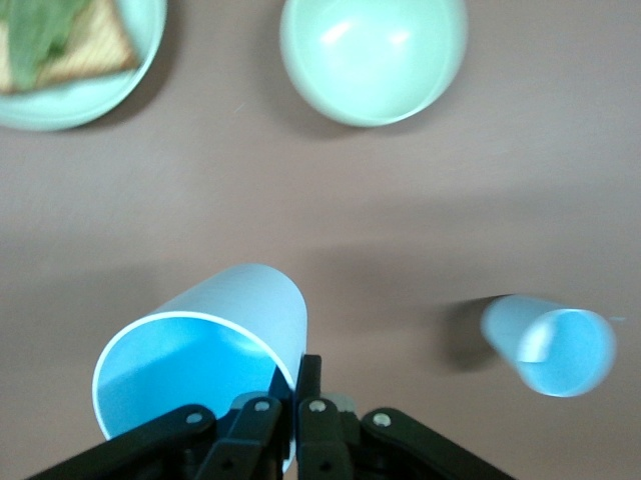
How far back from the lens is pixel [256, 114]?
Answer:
346 millimeters
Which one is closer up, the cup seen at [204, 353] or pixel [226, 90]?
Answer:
the cup seen at [204, 353]
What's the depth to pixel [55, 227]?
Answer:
344 millimeters
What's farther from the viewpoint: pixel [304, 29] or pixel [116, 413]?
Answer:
pixel [304, 29]
